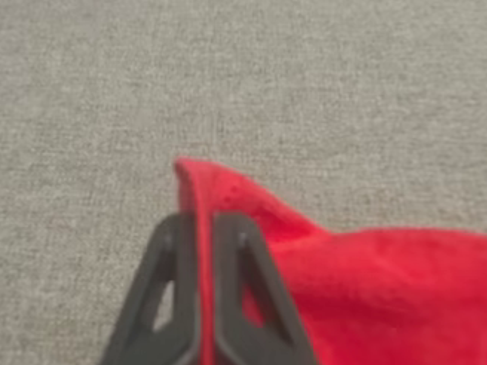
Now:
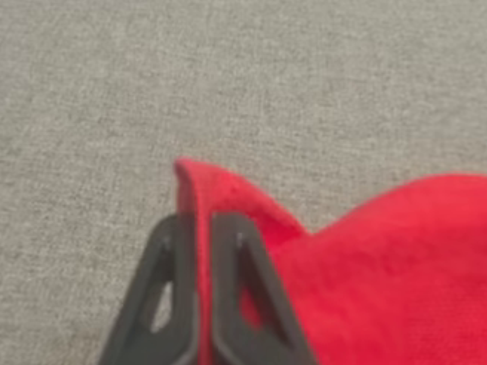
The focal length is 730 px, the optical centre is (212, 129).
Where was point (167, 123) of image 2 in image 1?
[107, 163]
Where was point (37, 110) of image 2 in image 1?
out of view
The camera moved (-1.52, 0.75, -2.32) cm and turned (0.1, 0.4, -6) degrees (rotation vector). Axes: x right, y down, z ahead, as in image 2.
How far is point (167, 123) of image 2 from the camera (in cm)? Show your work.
In image 1: (107, 163)
Lens distortion: small
Without the rotation = (107, 163) rotated by (-0.1, -0.4, 6) degrees = (99, 153)
Disparity in x = 99 − 167 = -68 px
Pixels from centre = 99 − 212 = -113 px
Depth = (focal length × move right − pixels from centre × move ahead) / disparity = (730 × (-1.52) − (-113) × (-2.32)) / (-68) = (-1109.6 − 262.16) / (-68) = -1371.76 / (-68) = 20.2 cm
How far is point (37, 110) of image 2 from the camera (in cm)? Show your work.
In image 1: out of view, so can't triangulate
Depth by eye ≈ 20.5 cm
